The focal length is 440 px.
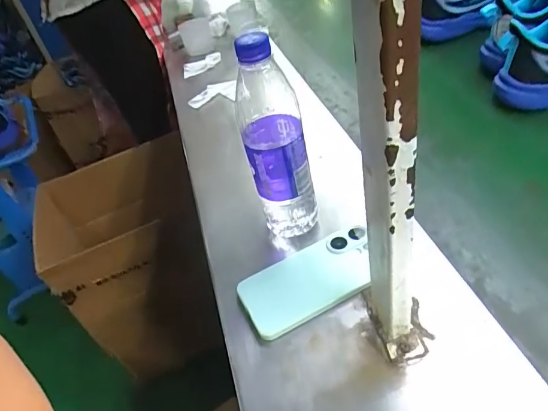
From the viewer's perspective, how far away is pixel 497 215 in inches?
19.65

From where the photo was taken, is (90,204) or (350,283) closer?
(350,283)

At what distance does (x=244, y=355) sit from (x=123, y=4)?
0.840m

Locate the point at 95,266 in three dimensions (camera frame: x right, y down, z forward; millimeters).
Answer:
(-374, 129, 912)

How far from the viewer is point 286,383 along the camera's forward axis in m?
0.382

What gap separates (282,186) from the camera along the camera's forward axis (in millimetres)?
453

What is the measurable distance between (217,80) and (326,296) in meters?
0.561

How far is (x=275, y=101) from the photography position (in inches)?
17.44

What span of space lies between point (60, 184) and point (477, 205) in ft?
3.328

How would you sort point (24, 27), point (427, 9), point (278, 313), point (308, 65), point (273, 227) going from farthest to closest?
1. point (24, 27)
2. point (308, 65)
3. point (427, 9)
4. point (273, 227)
5. point (278, 313)

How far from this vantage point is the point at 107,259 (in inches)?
36.15

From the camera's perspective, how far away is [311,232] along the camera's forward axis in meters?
0.512

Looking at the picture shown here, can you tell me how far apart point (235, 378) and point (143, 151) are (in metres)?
0.828

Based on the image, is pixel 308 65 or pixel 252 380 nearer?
pixel 252 380

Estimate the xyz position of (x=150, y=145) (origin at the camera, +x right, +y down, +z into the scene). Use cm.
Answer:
(-31.9, -15.3, 111.8)

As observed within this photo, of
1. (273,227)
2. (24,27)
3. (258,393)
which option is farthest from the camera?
(24,27)

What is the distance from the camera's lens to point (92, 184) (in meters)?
1.148

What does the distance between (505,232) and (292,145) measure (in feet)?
0.838

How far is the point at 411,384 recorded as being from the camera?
0.369 metres

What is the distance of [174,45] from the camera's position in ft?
3.249

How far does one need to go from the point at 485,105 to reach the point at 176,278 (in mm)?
683

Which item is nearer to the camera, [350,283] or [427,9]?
[350,283]

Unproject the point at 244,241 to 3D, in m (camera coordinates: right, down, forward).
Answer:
(-0.050, 0.060, 0.728)
